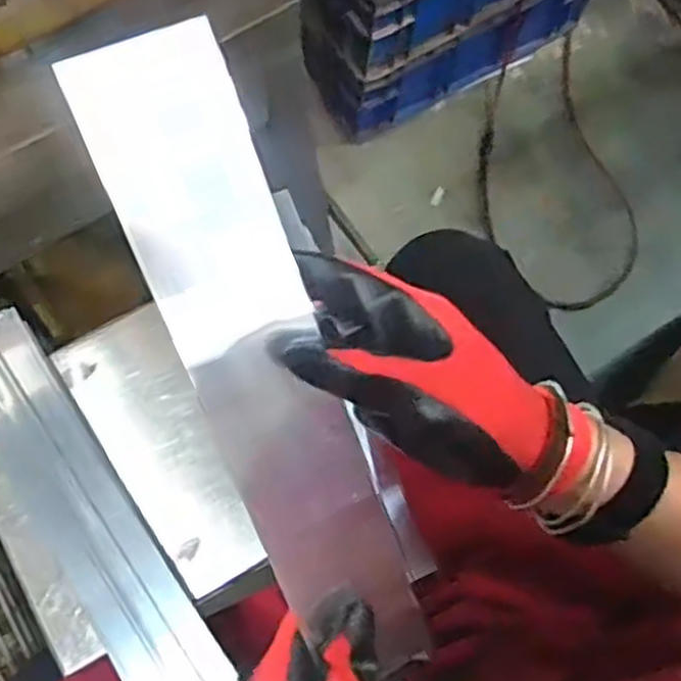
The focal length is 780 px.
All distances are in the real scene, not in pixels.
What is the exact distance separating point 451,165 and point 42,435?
86.6 centimetres

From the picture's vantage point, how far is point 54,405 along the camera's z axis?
591 millimetres

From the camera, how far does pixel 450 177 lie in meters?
1.258

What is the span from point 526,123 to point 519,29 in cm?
15.0

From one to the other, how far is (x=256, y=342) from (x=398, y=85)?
0.946 meters

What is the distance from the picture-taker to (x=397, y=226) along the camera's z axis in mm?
1233

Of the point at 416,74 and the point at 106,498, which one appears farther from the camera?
the point at 416,74

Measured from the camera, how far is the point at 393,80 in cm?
113.3

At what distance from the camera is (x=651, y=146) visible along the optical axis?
1.240 meters

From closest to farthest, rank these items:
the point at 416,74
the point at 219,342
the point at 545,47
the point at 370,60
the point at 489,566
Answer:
1. the point at 219,342
2. the point at 489,566
3. the point at 370,60
4. the point at 416,74
5. the point at 545,47

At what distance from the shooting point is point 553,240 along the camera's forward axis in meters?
1.241

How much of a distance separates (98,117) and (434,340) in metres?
0.163

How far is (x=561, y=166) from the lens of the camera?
122.6cm

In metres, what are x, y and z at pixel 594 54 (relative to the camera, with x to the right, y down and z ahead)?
(0.411, -0.462, 1.258)

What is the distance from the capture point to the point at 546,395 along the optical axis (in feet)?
1.167

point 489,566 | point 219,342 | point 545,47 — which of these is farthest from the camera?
point 545,47

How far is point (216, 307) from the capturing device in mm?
333

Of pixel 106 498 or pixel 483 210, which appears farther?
pixel 483 210

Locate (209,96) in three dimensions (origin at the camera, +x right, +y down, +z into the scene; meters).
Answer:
(-0.052, -0.097, 0.309)

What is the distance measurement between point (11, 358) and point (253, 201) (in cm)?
35.3

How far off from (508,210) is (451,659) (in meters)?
0.895

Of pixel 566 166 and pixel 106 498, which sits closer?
pixel 106 498

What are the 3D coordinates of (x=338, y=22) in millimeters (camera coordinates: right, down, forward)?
(-3, -451, 1109)
